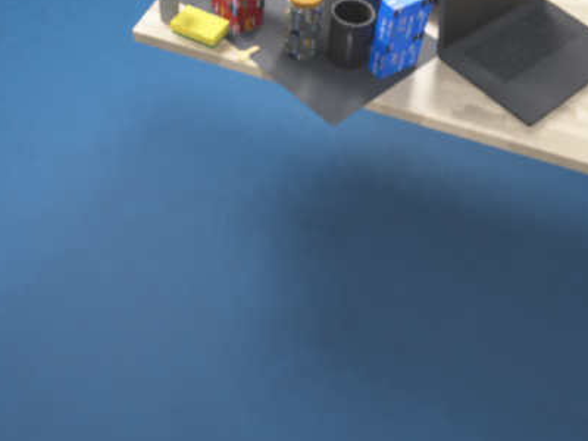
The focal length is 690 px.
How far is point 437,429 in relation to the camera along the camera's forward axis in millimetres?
1586

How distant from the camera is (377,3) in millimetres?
1291

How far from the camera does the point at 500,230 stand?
1.904m

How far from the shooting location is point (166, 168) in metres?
1.954

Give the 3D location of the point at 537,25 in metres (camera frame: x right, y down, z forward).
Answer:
(0.522, -0.417, 1.422)

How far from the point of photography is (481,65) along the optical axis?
1334mm

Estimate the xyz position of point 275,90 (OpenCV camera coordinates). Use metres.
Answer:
(-0.059, -0.408, 2.155)

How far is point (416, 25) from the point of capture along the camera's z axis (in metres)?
1.246

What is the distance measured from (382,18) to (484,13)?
0.954 ft

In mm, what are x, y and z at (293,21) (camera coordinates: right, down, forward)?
(-3, -366, 1248)

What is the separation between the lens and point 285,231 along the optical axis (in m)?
1.859

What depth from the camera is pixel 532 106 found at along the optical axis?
1278 millimetres

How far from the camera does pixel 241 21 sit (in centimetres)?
133.6
